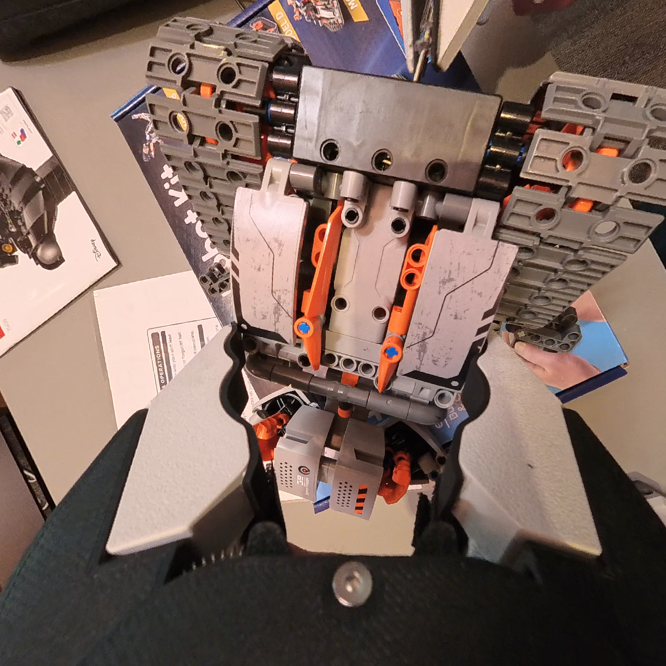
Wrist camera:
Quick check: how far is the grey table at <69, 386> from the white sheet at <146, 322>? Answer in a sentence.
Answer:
A string stretched from the grey table at <69, 386> to the white sheet at <146, 322> would measure 0.107 metres.
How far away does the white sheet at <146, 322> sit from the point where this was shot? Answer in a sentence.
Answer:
Seen from the camera, the white sheet at <146, 322> lies at a depth of 0.321 metres.
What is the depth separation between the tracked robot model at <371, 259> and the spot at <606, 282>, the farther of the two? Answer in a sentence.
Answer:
Compared with the tracked robot model at <371, 259>, the spot at <606, 282> is farther from the lens by 0.125 metres.
